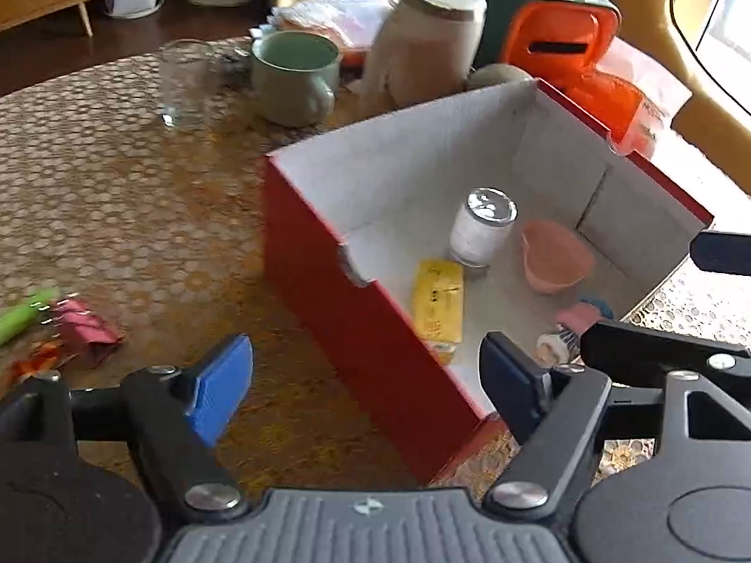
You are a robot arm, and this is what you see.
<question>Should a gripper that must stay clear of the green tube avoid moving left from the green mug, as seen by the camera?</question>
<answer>Yes</answer>
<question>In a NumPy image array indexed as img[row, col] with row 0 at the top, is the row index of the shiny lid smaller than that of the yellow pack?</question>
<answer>Yes</answer>
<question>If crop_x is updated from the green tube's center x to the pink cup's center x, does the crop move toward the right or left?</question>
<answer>Right</answer>
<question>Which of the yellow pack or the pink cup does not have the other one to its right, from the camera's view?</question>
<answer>The pink cup</answer>
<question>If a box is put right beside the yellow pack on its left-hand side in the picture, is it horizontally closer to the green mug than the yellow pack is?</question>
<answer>Yes</answer>
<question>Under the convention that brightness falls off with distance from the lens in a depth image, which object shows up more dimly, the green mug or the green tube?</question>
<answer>The green mug</answer>
